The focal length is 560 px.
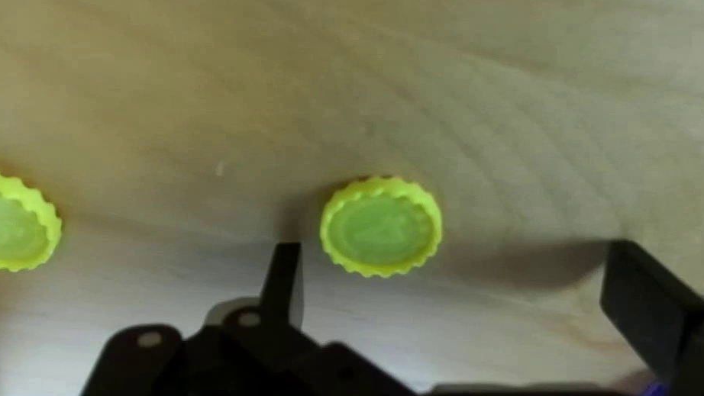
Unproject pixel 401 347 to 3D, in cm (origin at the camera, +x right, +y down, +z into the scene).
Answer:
(1.7, 5.1, 19.2)

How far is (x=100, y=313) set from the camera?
178mm

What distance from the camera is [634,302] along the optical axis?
0.467 feet

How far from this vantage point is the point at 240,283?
0.169 metres

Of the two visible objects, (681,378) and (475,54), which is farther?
(475,54)

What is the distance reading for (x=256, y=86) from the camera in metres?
0.125

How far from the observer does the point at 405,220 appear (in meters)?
0.146

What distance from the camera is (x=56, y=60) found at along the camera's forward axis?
0.120 meters

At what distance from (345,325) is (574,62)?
10.7 centimetres

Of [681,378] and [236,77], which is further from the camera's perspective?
[236,77]

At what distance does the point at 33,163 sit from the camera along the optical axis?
13.8 cm

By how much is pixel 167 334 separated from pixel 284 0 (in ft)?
0.229

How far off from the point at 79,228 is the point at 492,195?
112 millimetres

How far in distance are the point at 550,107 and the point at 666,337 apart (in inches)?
2.34

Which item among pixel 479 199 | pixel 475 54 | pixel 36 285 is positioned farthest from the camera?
pixel 36 285

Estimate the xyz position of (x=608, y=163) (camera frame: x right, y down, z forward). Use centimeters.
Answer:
(6.4, -0.9, 14.0)

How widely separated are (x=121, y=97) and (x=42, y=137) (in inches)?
0.95

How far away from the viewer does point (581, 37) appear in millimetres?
118

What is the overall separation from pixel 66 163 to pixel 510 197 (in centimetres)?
11.3

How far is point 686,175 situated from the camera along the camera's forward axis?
0.143 meters

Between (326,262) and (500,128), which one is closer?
(500,128)

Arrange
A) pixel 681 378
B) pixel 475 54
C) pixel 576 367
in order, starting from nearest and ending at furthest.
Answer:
pixel 681 378
pixel 475 54
pixel 576 367

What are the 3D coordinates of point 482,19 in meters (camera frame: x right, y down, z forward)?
(0.027, -0.037, 0.115)
